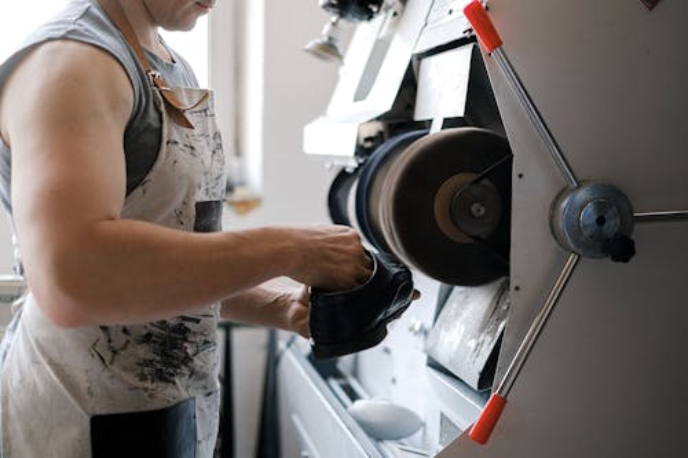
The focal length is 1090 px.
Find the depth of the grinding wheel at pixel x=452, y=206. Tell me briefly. About 4.5 ft.
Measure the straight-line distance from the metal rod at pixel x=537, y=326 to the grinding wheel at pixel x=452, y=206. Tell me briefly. The distance is about 0.6 ft.
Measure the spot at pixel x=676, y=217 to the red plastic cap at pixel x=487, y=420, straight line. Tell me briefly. 1.0 ft
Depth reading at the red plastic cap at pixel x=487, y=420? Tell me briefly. Estimated at 4.1 ft.
